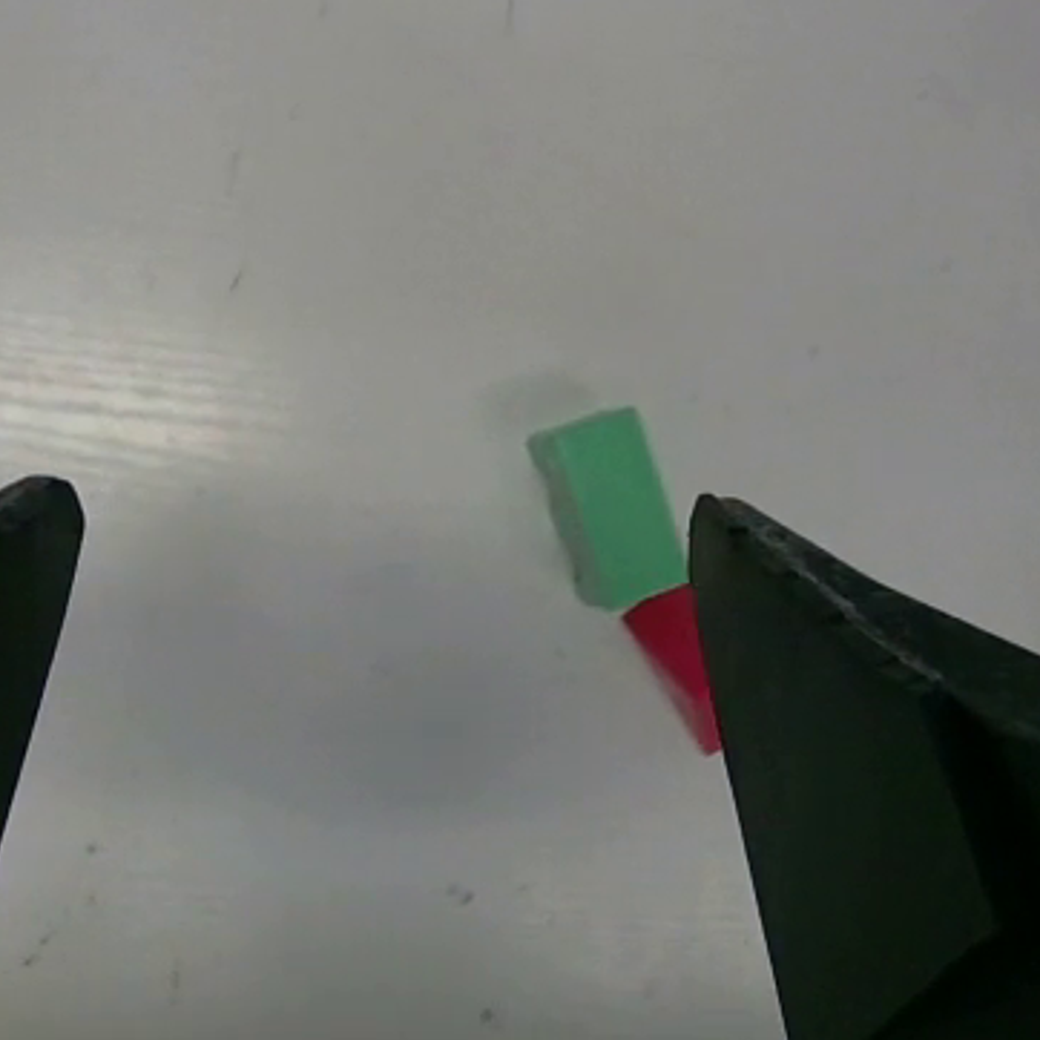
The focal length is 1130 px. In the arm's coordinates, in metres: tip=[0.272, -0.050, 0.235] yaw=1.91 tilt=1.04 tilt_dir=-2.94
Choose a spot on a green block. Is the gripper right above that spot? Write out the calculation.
Green block: at (610, 512)
Where the gripper would land: (251, 529)
Error right in the image ≈ 0.109 m
Error up in the image ≈ 0.006 m
Image right, in the arm's axes = (cos(yaw), sin(yaw)) = (cos(1.91), sin(1.91)) = (-0.333, 0.943)
Image up, in the arm's axes = (-sin(yaw), cos(yaw)) = (-0.943, -0.333)
Move = error right × image right + error up × image up = 0.109 × (-0.333, 0.943) + 0.006 × (-0.943, -0.333) = (-0.042, 0.101) m
Goal = tip + move = (0.272, -0.050) + (-0.042, 0.101) = (0.230, 0.051) m
Length of the move = √((-0.042)² + 0.101²) = 0.109 m
Lined up (within 0.02 m)? 0.109 ≥ 0.02, so no
